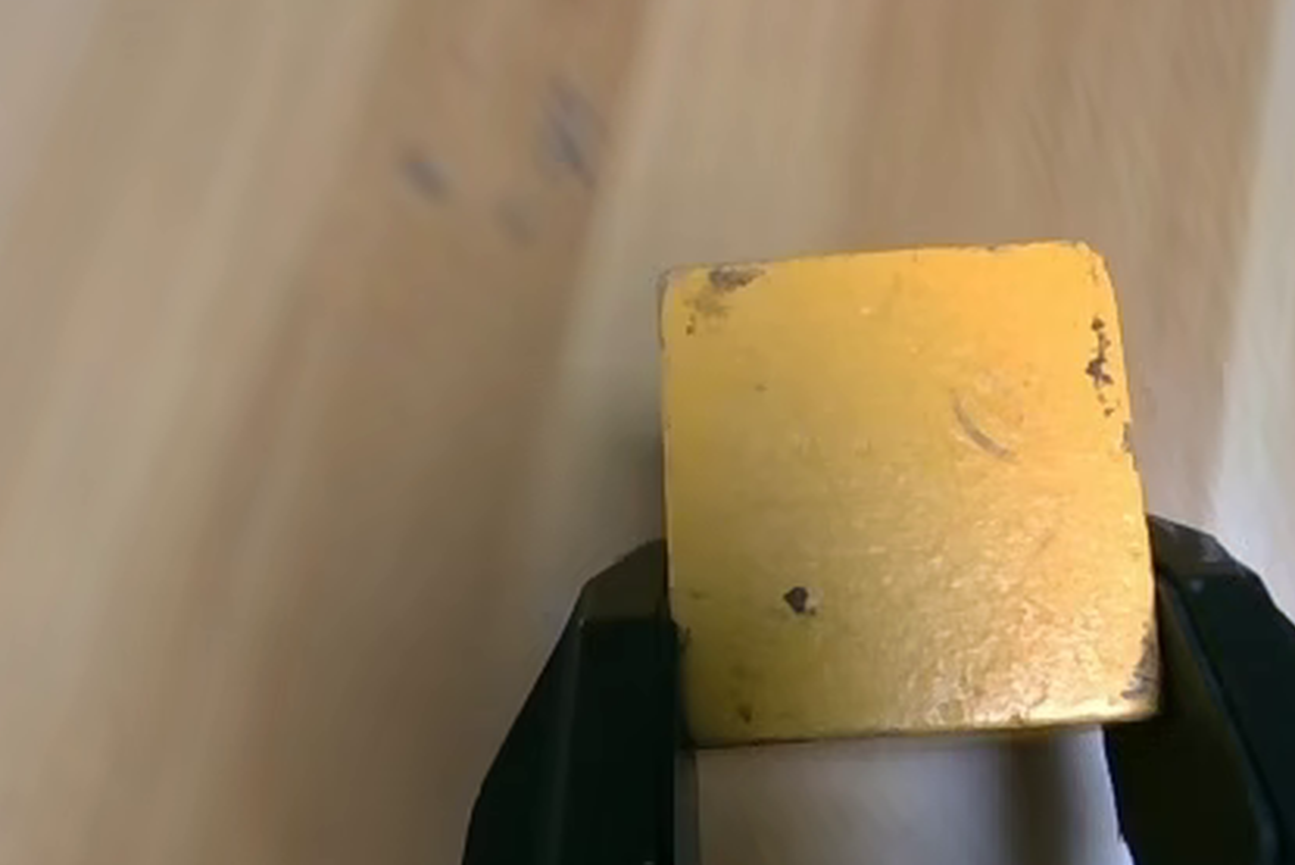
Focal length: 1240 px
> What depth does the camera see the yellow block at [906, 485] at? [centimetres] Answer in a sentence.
As far as I can tell, the yellow block at [906, 485] is 11.5 centimeters from the camera.
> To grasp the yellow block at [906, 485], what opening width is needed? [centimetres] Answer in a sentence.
The real width of the yellow block at [906, 485] is roughly 4.3 centimeters.
